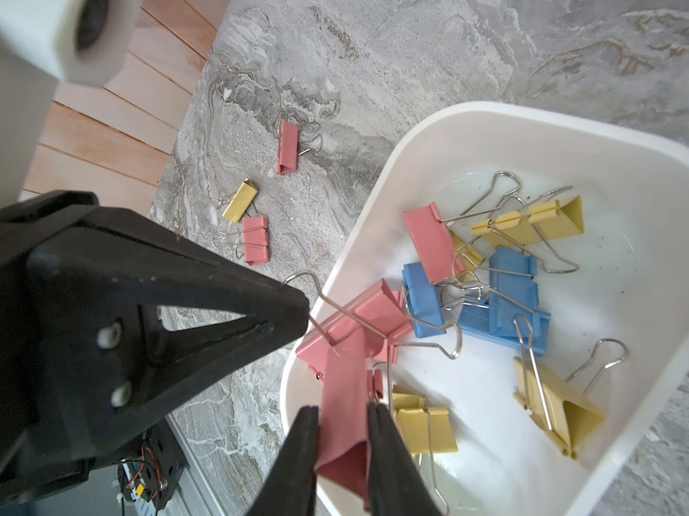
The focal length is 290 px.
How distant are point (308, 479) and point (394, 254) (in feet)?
0.614

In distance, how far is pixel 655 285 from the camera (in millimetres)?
163

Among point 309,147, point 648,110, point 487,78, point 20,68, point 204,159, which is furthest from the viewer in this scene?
point 204,159

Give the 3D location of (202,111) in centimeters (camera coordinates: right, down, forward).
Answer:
(-22.5, -21.6, 45.7)

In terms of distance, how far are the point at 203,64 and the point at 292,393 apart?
580mm

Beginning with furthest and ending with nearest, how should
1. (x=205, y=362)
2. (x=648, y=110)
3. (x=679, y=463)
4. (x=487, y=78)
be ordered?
(x=487, y=78) → (x=648, y=110) → (x=679, y=463) → (x=205, y=362)

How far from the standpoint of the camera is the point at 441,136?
7.45 inches

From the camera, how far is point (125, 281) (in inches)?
2.88

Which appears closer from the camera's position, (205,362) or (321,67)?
(205,362)

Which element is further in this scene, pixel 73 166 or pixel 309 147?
pixel 73 166

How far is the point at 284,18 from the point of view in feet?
1.249

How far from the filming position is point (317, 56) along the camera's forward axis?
13.31 inches

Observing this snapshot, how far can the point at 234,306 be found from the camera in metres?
0.095

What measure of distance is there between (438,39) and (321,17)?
0.164 metres

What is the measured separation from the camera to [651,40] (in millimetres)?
180

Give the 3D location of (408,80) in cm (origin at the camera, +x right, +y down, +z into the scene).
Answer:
(6.0, -15.5, 26.9)

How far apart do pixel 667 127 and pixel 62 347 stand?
29.5 cm

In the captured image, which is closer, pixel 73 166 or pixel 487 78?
pixel 487 78

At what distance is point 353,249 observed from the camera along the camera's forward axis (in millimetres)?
198

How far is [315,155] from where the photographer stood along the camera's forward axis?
1.042 feet

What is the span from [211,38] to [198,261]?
60.9 cm

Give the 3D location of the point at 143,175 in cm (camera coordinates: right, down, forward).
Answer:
(-36.9, -14.2, 53.3)
